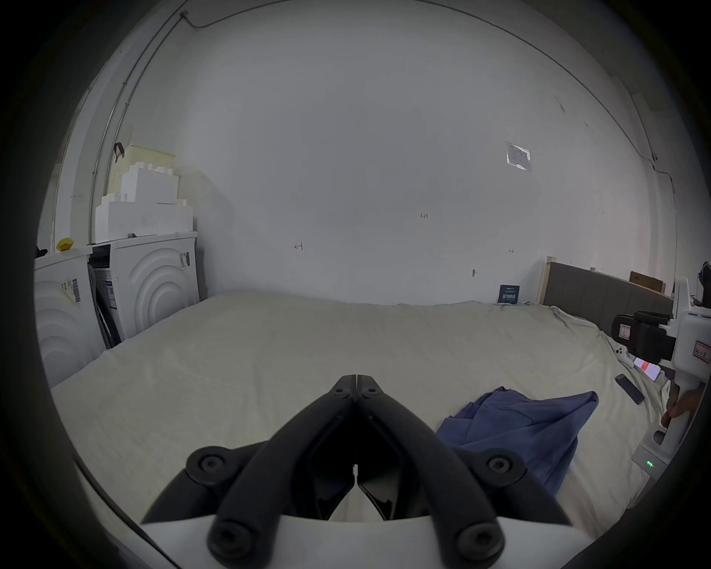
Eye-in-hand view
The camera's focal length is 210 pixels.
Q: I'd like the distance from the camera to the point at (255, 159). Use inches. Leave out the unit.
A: 36.5
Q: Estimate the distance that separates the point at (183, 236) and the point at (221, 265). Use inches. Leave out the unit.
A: 11.7
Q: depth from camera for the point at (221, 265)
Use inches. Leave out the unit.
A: 41.7
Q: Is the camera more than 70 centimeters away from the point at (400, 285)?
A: Yep.
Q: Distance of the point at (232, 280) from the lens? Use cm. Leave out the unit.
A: 108.0
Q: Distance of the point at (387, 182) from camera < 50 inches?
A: Yep.
